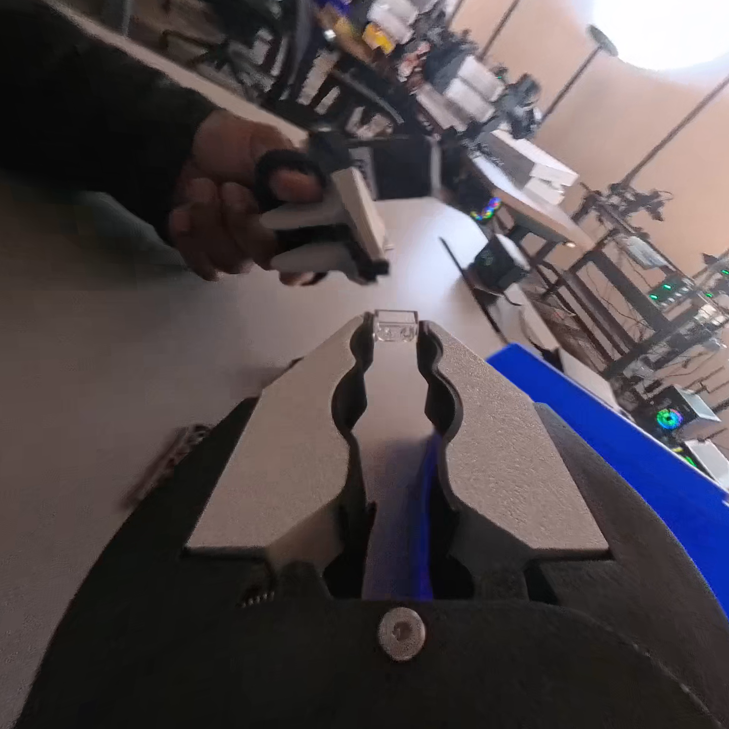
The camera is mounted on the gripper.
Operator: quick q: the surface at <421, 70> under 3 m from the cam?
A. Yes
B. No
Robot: A.
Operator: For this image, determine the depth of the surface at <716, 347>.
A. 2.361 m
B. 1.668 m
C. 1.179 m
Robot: A.
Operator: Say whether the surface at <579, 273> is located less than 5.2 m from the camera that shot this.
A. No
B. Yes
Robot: B.
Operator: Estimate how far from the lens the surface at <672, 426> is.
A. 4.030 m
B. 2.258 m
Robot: B.
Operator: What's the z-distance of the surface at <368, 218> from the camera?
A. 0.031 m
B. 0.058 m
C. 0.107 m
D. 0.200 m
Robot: D.
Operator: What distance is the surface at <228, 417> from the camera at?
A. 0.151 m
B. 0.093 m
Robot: B.
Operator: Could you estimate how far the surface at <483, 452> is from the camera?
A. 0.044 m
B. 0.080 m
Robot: B.
